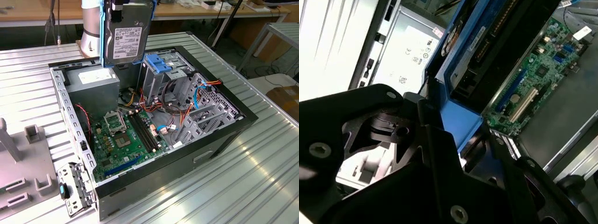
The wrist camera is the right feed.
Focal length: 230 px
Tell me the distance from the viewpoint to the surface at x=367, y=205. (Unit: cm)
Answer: 6.1 centimetres.
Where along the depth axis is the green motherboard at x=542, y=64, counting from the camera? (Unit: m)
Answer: 0.460 metres.
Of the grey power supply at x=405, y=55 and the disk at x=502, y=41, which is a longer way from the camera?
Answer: The grey power supply.
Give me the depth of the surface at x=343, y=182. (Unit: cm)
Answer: 60.0 centimetres.
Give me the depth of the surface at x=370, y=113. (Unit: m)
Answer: 0.092 metres.
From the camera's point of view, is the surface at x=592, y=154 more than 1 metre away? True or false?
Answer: False.
